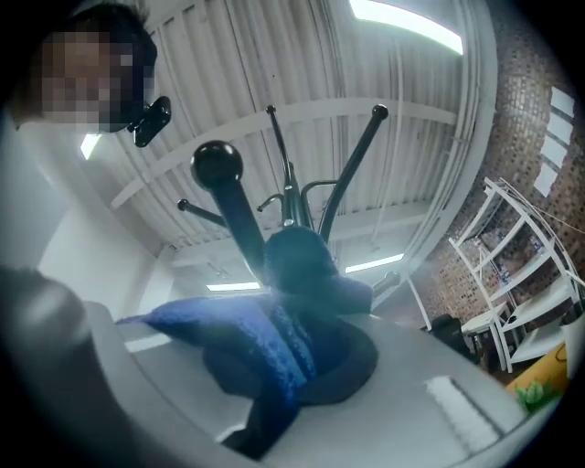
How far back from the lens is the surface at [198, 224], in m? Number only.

2.155

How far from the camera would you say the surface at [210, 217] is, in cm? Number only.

20.2

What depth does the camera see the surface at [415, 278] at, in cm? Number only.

283.1

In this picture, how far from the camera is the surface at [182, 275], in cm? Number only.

288.5

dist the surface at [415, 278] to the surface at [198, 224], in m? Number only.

5.099

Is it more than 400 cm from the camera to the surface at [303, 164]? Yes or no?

No.

